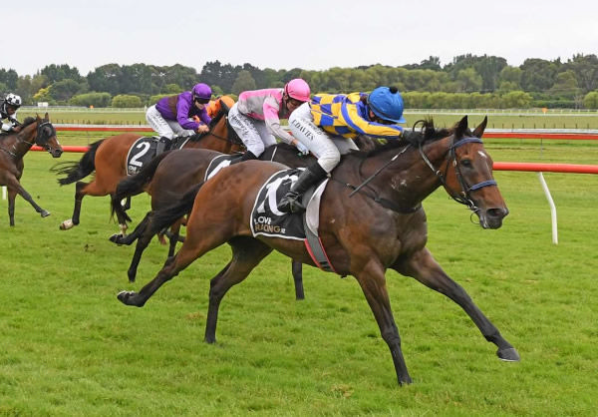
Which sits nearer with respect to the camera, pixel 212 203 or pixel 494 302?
pixel 212 203

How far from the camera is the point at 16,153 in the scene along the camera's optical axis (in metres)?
10.7

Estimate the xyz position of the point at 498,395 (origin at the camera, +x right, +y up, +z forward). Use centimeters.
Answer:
(113, -106, 423)

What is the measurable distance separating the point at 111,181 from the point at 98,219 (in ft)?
8.22

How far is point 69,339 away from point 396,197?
98.7 inches

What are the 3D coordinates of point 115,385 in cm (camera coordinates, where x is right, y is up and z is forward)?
(-106, -102, 430)

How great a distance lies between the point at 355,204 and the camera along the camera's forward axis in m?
4.59

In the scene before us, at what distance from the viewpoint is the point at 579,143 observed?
1045 inches

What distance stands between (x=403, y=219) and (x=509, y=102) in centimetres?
5996

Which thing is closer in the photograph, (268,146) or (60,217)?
(268,146)

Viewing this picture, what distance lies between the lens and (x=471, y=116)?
154ft

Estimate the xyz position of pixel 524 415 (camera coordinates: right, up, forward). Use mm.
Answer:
(1187, -1087, 3934)

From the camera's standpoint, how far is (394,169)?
459cm

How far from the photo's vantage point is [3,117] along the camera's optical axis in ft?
37.3

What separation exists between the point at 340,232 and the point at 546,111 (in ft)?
155

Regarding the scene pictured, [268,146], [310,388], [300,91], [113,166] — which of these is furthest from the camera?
[113,166]

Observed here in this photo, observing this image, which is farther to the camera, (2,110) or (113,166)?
(2,110)

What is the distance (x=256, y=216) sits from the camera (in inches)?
197

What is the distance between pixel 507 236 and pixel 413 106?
165 feet

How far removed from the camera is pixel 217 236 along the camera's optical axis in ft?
17.0

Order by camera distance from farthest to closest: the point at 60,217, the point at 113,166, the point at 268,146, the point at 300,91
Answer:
the point at 60,217 → the point at 113,166 → the point at 268,146 → the point at 300,91

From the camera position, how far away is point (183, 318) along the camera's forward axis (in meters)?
5.96

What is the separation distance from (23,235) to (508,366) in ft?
22.5
